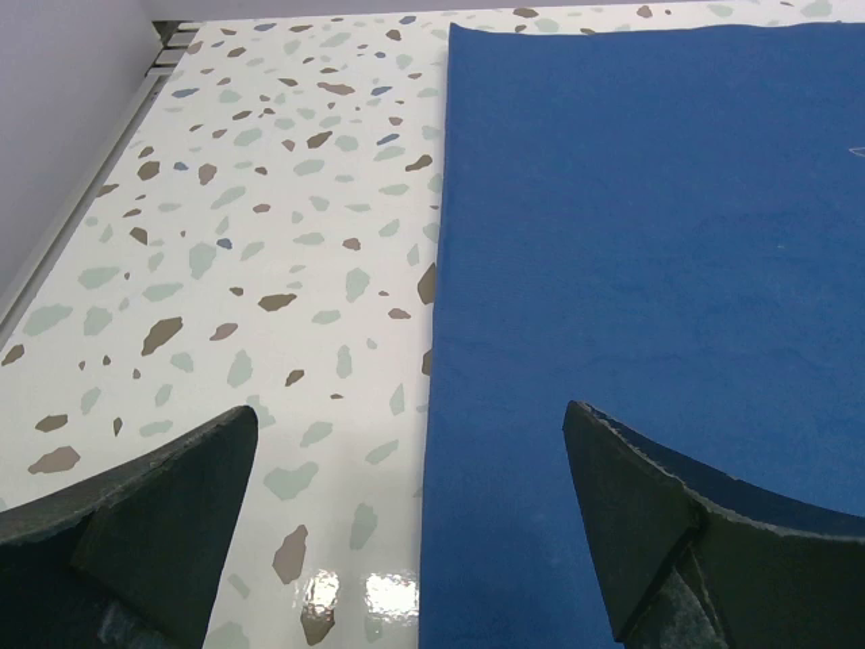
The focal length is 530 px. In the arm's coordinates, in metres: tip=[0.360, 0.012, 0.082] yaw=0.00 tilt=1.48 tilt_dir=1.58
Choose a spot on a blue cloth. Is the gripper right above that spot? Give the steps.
Blue cloth: at (653, 249)
Spot straight below the gripper: (434, 498)
Gap right in the image ≈ 0.112 m
Gap up in the image ≈ 0.123 m
Image right, in the arm's axes = (cos(yaw), sin(yaw)) = (cos(0.00), sin(0.00)) = (1.000, 0.000)
Image up, in the arm's axes = (-sin(yaw), cos(yaw)) = (0.000, 1.000)
Move = gap right × image right + gap up × image up = 0.112 × (1.000, 0.000) + 0.123 × (0.000, 1.000) = (0.112, 0.123) m
New position = tip + move = (0.360, 0.012) + (0.112, 0.123) = (0.472, 0.135) m
Distance to move = √(0.112² + 0.123²) = 0.166 m
Lined up (within 0.02 m)? 0.166 ≥ 0.02, so no
